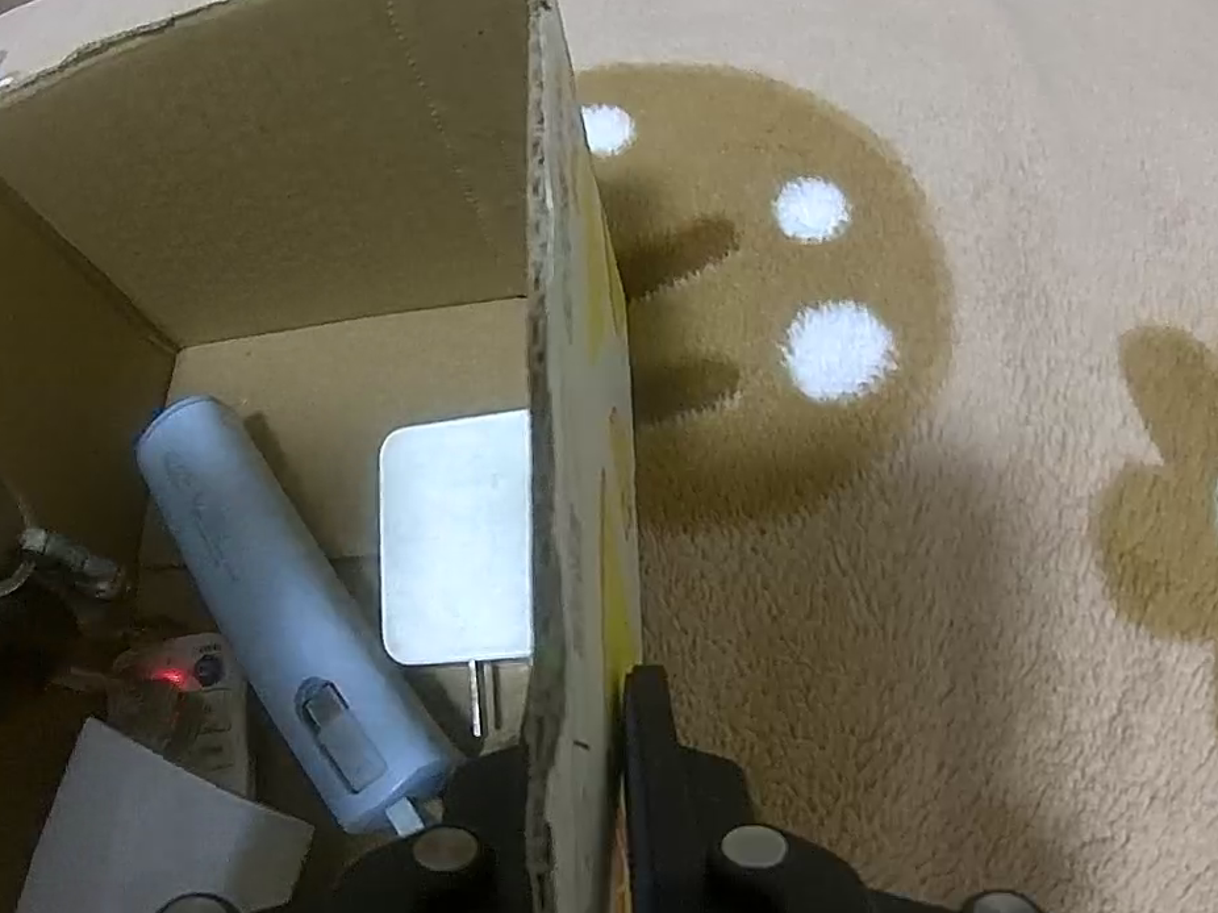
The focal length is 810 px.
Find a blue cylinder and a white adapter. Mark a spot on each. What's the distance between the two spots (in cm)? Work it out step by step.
Blue cylinder: at (280, 609), depth ≈ 16.1 cm
White adapter: at (458, 543), depth ≈ 16.1 cm
Offset across the image ≈ 4.1 cm
Depth offset = 16.1 - 16.1 = 0.0 cm
Straight-line distance = sqrt(offset across the image^2 + depth offset^2) = sqrt(4.1^2 + 0.0^2) = 4.1 cm
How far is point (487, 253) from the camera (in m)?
0.192
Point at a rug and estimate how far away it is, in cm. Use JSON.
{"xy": [1056, 465], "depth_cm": 16.6}
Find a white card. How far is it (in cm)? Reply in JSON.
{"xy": [142, 859], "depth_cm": 12.3}
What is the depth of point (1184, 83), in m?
0.216
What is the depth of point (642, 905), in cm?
7.2
